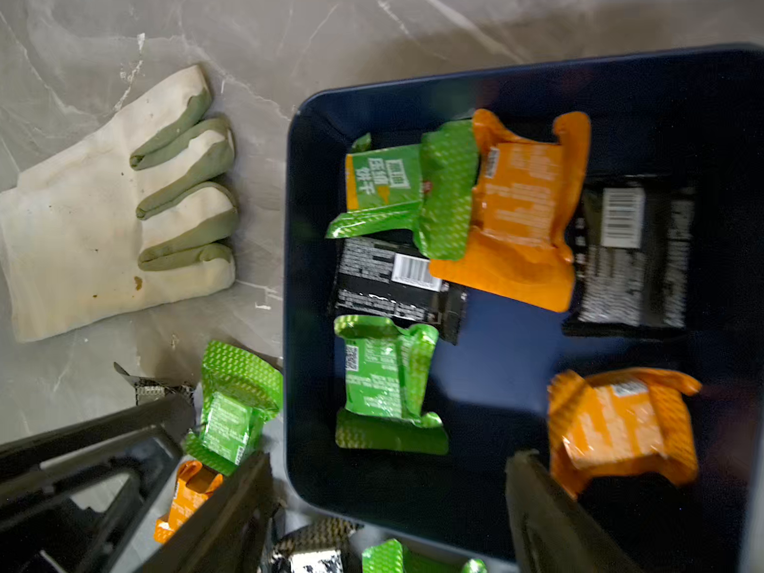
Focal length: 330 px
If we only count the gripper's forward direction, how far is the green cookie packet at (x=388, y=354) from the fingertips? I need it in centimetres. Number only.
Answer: 8.4
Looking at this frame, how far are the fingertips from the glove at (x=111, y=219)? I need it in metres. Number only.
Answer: 0.278
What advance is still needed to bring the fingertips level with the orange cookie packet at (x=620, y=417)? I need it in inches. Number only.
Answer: 1.9
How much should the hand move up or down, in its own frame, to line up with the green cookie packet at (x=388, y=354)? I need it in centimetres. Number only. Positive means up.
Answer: -2.8
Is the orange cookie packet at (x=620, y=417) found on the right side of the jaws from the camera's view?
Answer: Yes
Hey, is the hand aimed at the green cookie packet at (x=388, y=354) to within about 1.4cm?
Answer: No
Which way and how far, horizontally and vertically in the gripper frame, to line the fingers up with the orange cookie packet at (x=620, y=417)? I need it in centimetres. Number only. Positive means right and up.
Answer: (10.9, -3.2)
